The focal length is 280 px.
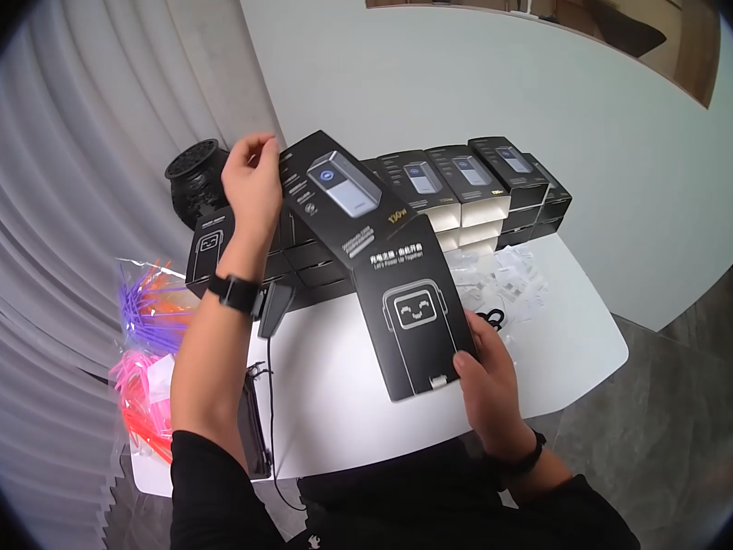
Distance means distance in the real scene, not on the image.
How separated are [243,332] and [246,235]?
111 millimetres

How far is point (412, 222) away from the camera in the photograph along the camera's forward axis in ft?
0.983

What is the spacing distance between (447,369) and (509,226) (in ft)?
1.278

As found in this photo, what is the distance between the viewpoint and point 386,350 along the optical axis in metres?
0.265

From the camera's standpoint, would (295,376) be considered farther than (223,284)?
Yes

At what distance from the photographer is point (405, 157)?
0.525 metres

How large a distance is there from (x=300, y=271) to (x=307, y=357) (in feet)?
0.545

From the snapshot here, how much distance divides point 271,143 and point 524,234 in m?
0.545

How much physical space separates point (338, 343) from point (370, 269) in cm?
28.1

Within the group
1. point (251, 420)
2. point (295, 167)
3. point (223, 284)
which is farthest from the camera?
point (251, 420)

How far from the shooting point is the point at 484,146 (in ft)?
1.695

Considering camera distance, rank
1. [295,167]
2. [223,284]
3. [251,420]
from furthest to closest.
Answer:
[251,420]
[295,167]
[223,284]

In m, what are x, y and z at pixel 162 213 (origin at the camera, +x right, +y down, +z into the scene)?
(-0.921, -0.273, 1.006)

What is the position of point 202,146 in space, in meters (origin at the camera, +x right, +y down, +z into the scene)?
(-0.735, -0.568, 1.009)

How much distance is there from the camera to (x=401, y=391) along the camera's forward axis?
0.834 ft

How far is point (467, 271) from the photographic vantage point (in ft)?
1.866

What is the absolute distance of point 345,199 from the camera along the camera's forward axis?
308 mm

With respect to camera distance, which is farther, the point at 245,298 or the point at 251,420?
the point at 251,420

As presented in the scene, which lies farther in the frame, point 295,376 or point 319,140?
point 295,376

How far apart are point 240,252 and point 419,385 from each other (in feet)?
0.767

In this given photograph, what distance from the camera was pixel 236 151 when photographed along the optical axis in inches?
10.99

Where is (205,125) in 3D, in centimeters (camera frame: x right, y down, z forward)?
(-79.8, -73.2, 108.0)

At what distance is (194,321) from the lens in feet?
0.894
